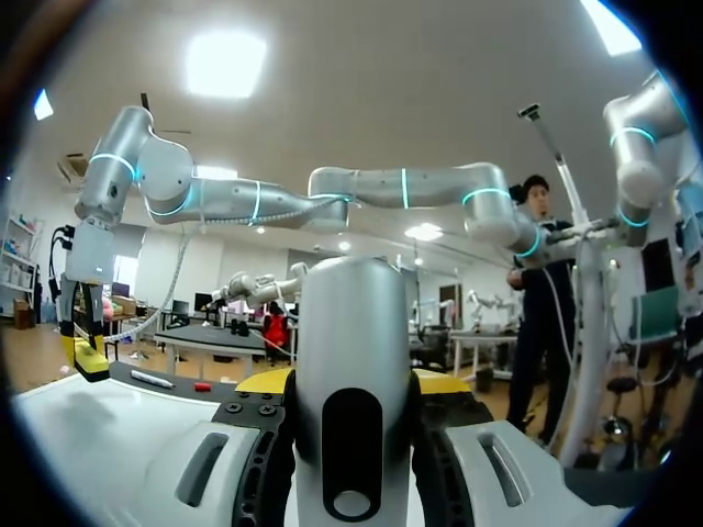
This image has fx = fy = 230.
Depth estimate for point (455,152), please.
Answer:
~83.2 in
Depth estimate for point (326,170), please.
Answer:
~20.0 in
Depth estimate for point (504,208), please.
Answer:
~16.8 in
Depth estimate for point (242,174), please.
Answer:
~101.6 in
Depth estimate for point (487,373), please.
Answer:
~96.5 in
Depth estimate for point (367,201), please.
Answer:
~21.1 in
